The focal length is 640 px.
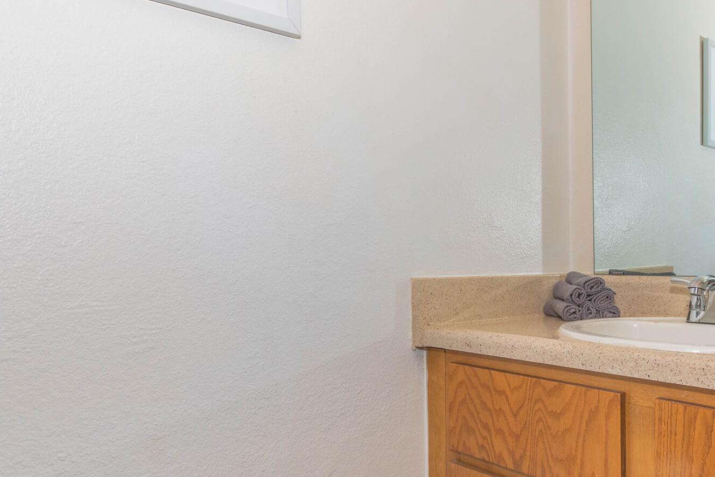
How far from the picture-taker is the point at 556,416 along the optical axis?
1087mm

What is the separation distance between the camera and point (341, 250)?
125 centimetres

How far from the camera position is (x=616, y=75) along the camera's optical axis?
63.4 inches

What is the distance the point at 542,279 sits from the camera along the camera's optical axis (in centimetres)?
158

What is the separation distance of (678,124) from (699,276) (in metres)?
0.37

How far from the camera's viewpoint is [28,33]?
0.97 meters

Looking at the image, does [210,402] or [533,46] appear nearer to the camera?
[210,402]

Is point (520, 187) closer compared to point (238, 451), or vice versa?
point (238, 451)

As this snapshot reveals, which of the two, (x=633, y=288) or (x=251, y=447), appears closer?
(x=251, y=447)

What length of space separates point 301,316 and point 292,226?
0.54 feet

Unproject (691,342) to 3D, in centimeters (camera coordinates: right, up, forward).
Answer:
(71, -22, 129)

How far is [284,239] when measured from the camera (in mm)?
1186

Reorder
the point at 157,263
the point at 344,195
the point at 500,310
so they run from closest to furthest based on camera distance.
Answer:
the point at 157,263 → the point at 344,195 → the point at 500,310

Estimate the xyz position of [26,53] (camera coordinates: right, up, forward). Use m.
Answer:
(-0.46, 0.26, 0.97)

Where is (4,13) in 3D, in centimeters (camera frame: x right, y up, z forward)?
(-48, 31, 96)

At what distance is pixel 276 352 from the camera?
1173 millimetres

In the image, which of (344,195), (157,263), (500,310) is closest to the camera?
(157,263)

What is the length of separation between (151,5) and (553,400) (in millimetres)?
930

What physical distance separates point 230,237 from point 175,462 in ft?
1.23

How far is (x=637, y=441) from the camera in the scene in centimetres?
96

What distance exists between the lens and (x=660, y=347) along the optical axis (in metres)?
0.97

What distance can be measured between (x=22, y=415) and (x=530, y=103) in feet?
4.15

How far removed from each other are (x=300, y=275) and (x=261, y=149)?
24 cm
